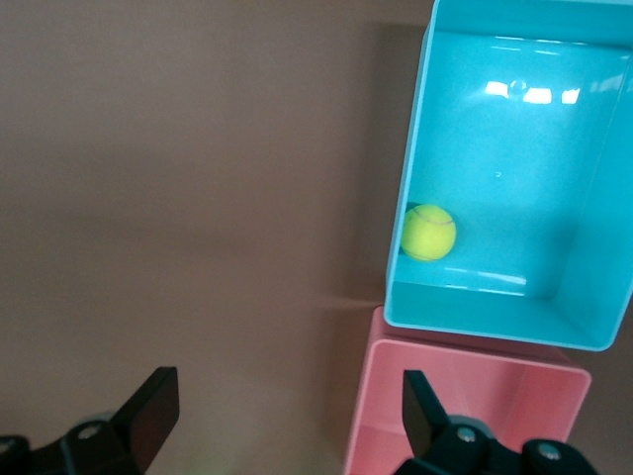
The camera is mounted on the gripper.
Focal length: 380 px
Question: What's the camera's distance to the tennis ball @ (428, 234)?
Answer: It's about 0.431m away.

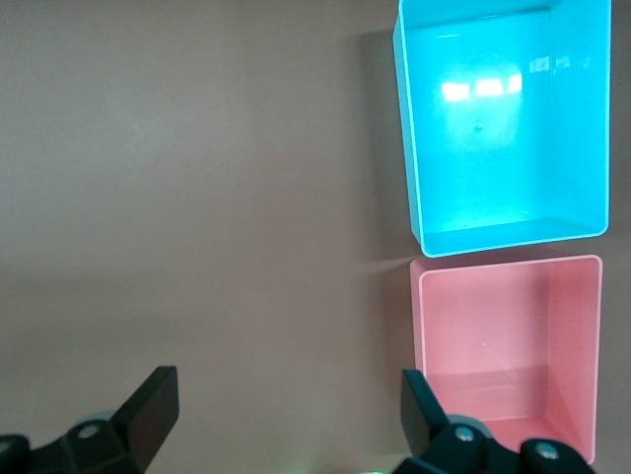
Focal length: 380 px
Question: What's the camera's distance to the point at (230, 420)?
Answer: It's about 0.651m away.

